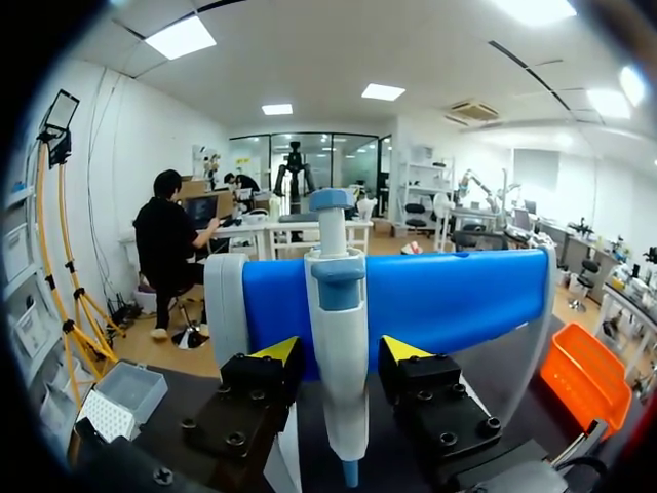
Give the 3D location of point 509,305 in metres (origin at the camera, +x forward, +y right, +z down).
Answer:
(0.133, 0.137, 0.039)

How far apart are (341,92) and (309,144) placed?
2.231 m

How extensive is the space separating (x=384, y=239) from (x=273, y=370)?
3.836 metres

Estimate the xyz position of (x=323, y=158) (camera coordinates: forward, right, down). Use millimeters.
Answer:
(5223, -399, -2544)

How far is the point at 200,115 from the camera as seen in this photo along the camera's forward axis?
2.879m

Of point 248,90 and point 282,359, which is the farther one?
point 248,90

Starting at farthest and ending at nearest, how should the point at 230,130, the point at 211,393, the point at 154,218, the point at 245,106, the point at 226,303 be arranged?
the point at 230,130, the point at 245,106, the point at 154,218, the point at 211,393, the point at 226,303

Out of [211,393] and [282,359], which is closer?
[282,359]

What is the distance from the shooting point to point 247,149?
15.849ft

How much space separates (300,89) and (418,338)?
13.045ft

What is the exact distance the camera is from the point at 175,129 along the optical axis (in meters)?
2.200

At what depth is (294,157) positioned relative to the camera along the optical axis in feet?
8.614

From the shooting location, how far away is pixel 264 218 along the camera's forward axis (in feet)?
5.020

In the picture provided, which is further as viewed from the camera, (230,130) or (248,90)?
(230,130)

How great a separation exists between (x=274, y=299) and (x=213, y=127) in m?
5.192

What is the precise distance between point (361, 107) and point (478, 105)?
2.318m

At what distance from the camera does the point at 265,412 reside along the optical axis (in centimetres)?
5.9

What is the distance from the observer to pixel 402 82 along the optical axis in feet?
7.680

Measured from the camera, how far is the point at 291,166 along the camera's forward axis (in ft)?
8.749

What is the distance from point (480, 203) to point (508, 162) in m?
3.163

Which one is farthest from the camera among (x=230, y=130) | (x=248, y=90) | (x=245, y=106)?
(x=230, y=130)

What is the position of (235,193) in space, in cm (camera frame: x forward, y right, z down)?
(348.9, -186.3, -114.3)

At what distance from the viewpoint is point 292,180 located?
2.718 m
